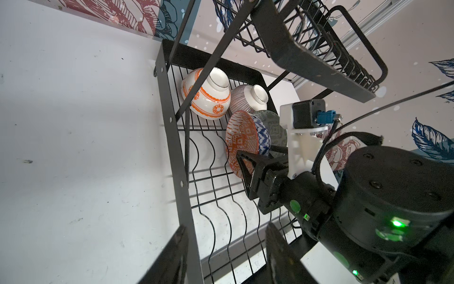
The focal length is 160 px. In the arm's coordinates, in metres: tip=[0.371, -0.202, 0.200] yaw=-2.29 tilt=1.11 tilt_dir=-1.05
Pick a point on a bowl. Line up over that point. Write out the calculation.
Bowl: at (210, 103)
Spot straight below the gripper: (152, 238)
Offset right in the image ≈ 0.046 m
Offset up in the image ≈ 0.212 m
Image right, in the arm's axes = (cos(yaw), sin(yaw)) = (cos(-2.29), sin(-2.29)) = (-0.659, -0.752)
Image up, in the arm's axes = (-sin(yaw), cos(yaw)) = (0.752, -0.659)
Move = offset right × image right + offset up × image up = 0.046 × (-0.659, -0.752) + 0.212 × (0.752, -0.659) = (0.129, -0.174) m
Target = tip + move = (0.371, -0.202) + (0.129, -0.174) = (0.500, -0.376) m
Distance to move = √(0.129² + (-0.174)²) = 0.217 m
Lined up before moving (within 0.02 m)? 0.217 ≥ 0.02, so no
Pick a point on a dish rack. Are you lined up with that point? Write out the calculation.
Dish rack: at (224, 222)
Spot straight below the gripper: (152, 238)
Offset right in the image ≈ 0.119 m
Offset up in the image ≈ 0.025 m
Image right, in the arm's axes = (cos(yaw), sin(yaw)) = (cos(-2.29), sin(-2.29)) = (-0.659, -0.752)
Image up, in the arm's axes = (-sin(yaw), cos(yaw)) = (0.752, -0.659)
Move = offset right × image right + offset up × image up = 0.119 × (-0.659, -0.752) + 0.025 × (0.752, -0.659) = (-0.060, -0.106) m
Target = tip + move = (0.371, -0.202) + (-0.060, -0.106) = (0.311, -0.308) m
Distance to move = √((-0.060)² + (-0.106)²) = 0.122 m
Lined up (within 0.02 m)? 0.122 ≥ 0.02, so no
